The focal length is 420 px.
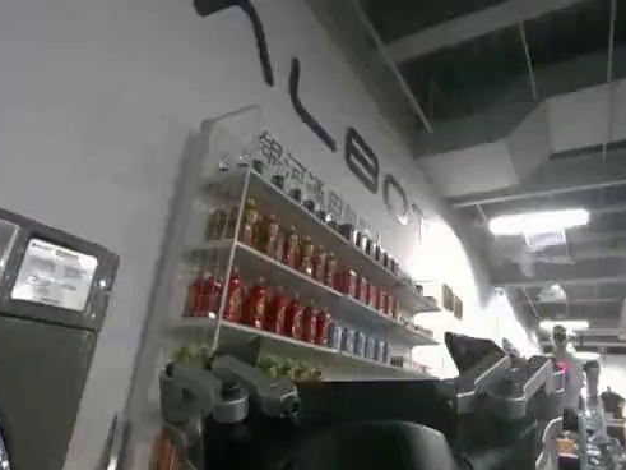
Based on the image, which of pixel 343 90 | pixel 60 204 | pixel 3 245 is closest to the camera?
pixel 3 245

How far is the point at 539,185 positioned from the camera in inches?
199.93

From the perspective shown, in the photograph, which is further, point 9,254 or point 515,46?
point 515,46

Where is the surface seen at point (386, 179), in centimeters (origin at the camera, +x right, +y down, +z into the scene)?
(70.4, -52.3, 397.7)

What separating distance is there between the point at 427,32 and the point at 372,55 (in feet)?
1.86

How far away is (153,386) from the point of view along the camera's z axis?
1703 millimetres

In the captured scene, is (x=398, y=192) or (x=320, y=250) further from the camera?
(x=398, y=192)

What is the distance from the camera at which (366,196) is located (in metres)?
3.61

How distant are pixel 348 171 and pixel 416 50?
4.716 feet

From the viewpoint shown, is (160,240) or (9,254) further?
(160,240)

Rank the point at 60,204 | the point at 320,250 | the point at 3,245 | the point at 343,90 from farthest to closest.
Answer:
1. the point at 343,90
2. the point at 320,250
3. the point at 60,204
4. the point at 3,245

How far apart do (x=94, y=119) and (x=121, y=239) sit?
1.556ft

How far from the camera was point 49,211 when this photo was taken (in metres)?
1.51

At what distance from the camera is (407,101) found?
468.9cm

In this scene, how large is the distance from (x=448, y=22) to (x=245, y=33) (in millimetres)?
1961

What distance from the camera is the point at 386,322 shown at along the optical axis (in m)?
2.98

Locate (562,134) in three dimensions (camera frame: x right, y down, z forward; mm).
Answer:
(2806, -1124, 4579)

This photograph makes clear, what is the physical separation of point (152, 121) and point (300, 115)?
3.915ft

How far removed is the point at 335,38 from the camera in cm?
340.6

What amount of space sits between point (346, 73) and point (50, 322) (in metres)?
3.29

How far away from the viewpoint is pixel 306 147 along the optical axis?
289.9 centimetres

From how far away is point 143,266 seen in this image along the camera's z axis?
5.892 ft

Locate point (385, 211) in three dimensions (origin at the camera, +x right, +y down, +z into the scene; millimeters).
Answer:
(676, -218, 3883)
